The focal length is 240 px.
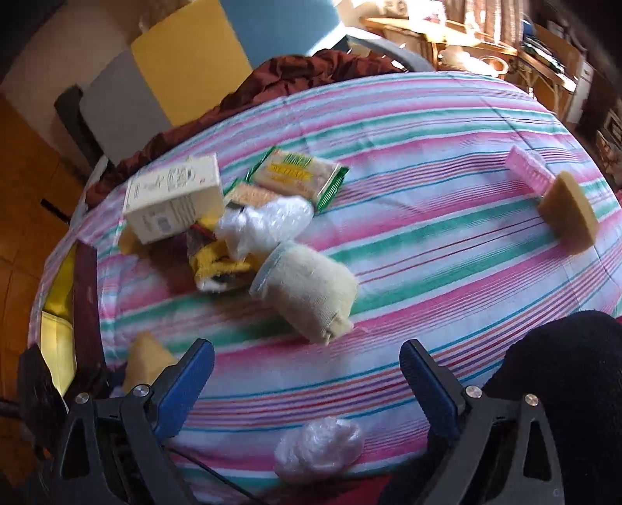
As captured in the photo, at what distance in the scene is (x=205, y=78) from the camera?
1.987ft

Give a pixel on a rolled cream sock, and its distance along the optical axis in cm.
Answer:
(307, 291), 15.6 cm

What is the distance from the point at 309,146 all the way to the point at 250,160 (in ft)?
0.269

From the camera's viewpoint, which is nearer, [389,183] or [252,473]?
[252,473]

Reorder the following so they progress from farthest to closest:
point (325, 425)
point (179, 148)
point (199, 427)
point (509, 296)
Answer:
1. point (179, 148)
2. point (199, 427)
3. point (509, 296)
4. point (325, 425)

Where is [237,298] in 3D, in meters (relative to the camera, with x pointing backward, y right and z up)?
(-0.215, -0.064, -0.025)

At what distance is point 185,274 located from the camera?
0.243m

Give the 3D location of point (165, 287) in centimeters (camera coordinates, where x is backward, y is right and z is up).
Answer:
(-24.4, -16.4, -1.9)

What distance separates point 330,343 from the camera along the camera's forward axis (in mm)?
179

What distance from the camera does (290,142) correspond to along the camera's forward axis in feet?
0.952

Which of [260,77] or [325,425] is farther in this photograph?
[260,77]

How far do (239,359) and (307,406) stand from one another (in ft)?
0.231

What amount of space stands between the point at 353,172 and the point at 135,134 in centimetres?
102.5

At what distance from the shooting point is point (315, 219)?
0.230 m

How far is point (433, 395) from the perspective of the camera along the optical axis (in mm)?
74

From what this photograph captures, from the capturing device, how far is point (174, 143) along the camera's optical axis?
0.383 meters

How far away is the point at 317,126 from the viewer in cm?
29.2

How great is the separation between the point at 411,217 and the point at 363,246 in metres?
0.056
